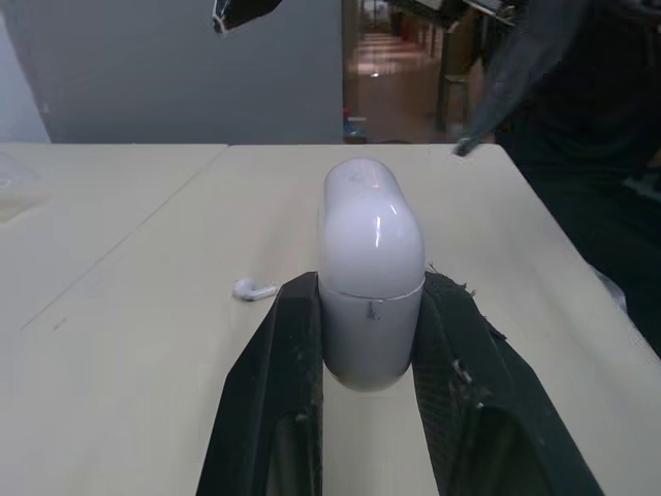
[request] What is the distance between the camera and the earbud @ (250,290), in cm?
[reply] 28.3 centimetres
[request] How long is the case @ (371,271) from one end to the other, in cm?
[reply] 5.1 centimetres
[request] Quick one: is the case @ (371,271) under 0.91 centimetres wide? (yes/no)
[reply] No
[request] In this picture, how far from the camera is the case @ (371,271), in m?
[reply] 0.070 metres
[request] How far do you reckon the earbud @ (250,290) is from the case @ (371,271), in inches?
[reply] 8.8 inches
